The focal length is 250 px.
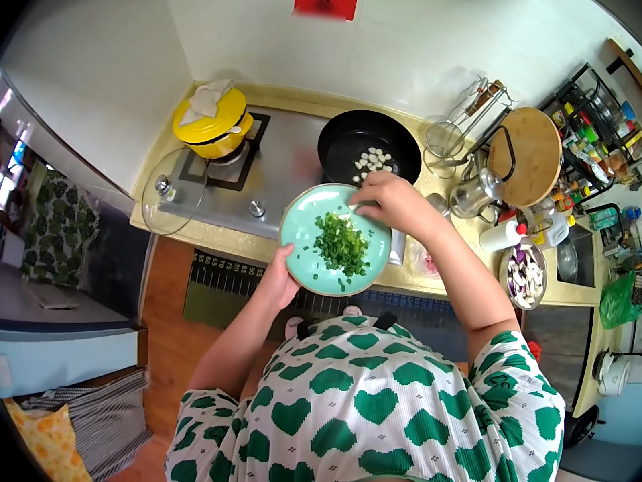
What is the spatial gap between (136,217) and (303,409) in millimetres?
778

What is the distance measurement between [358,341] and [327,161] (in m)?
0.478

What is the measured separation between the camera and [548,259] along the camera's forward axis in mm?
727

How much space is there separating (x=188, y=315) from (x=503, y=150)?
5.698ft

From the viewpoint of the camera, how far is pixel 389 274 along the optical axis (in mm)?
679

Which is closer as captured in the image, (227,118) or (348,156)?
(227,118)

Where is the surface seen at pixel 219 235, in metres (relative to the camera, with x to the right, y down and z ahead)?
(-0.288, -0.015, 0.662)

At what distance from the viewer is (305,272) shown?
426 mm

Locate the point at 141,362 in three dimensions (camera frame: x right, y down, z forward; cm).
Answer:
(-119.8, 80.2, 116.2)

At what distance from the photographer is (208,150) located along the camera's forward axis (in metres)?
0.611

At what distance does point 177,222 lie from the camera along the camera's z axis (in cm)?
63.1

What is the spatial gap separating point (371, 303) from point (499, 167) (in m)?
1.057

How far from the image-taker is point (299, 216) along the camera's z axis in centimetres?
43.5

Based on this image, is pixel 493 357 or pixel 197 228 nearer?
pixel 493 357

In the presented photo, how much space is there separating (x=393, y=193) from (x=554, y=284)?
982mm

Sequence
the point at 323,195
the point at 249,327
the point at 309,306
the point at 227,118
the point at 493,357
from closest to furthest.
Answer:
the point at 493,357 → the point at 249,327 → the point at 323,195 → the point at 227,118 → the point at 309,306

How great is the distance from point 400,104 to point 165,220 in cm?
94.7

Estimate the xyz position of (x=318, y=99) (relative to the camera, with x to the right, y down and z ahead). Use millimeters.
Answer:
(-17, -490, 766)

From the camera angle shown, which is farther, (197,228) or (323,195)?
(197,228)

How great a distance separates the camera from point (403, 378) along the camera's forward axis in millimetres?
243

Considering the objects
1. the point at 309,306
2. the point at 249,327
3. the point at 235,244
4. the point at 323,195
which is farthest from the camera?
the point at 309,306

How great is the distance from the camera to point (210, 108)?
0.501 meters

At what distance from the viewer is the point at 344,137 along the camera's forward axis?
0.649m
